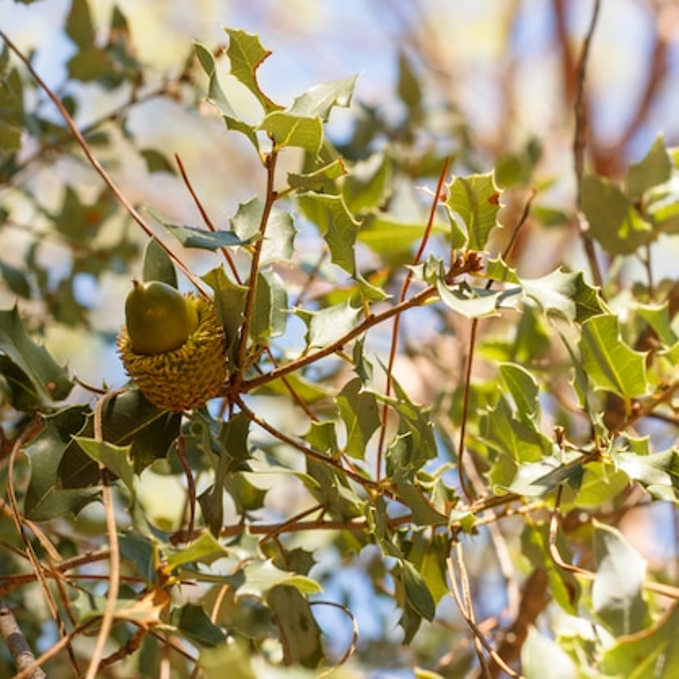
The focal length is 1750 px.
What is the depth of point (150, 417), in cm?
40.2
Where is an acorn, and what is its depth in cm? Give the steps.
Position in the image: (173, 346)
Opposite edges: (135, 280), (199, 404)
Apparent span = sqrt((199 - 135)**2 + (404 - 280)**2) = 140 px
True span ~ 3.1 cm
Depth = focal length * true span / apparent span = 1750 * 3.1 / 140 = 38.8 cm
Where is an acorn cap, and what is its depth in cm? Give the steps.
Position in the image: (181, 365)
Opposite edges: (137, 386), (225, 342)
Apparent span = sqrt((225 - 137)**2 + (386 - 342)**2) = 98 px
True span ~ 2.2 cm
Depth = focal length * true span / apparent span = 1750 * 2.2 / 98 = 39.3 cm
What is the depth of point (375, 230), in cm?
54.9
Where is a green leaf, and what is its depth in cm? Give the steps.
Position in the image: (617, 582)
Opposite edges: (606, 525), (627, 634)
Apparent span = sqrt((627 - 606)**2 + (634 - 525)**2) = 111 px
True span ~ 2.5 cm
Depth = focal length * true span / apparent span = 1750 * 2.5 / 111 = 39.4 cm
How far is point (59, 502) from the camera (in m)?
0.40
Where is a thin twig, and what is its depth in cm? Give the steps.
Position in the image: (394, 319)
Opposite edges: (375, 476), (446, 157)
Apparent span = sqrt((446 - 375)**2 + (476 - 157)**2) = 327 px
True span ~ 7.4 cm
Depth = focal length * true span / apparent span = 1750 * 7.4 / 327 = 39.6 cm
